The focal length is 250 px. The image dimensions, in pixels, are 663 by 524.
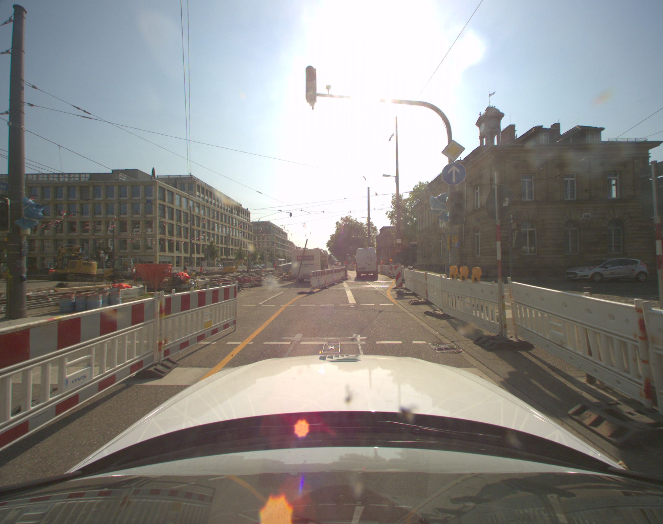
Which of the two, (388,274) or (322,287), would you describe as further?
(388,274)

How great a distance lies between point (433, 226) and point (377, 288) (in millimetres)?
21809

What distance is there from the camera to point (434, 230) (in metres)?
32.0

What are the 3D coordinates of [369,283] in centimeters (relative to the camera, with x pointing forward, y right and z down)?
(1657, 226, 151)

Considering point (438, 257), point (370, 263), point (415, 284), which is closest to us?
point (415, 284)

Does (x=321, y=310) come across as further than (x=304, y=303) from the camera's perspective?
No

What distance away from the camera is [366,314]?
23.3 feet

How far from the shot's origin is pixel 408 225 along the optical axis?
59854 millimetres

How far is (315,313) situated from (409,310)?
2.83 meters

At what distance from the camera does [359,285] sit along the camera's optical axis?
1559 centimetres

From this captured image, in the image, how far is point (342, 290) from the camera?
12.9 m

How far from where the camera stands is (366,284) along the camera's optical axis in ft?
52.6

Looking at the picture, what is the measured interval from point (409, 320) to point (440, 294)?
1.60m

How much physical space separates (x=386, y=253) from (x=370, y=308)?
201ft

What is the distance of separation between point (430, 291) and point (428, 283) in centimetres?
30

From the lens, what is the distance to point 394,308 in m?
7.81

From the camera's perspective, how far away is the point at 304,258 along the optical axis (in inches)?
682

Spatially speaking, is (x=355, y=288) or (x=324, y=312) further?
(x=355, y=288)

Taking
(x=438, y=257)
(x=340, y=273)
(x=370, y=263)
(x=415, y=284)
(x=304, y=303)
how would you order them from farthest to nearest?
1. (x=438, y=257)
2. (x=370, y=263)
3. (x=340, y=273)
4. (x=415, y=284)
5. (x=304, y=303)

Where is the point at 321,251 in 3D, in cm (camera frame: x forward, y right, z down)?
(1826, -104, -63)

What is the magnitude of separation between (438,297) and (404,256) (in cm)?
6237

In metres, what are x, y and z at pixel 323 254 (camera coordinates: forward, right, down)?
(21.07, -1.11, -0.48)

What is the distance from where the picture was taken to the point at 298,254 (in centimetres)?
1740
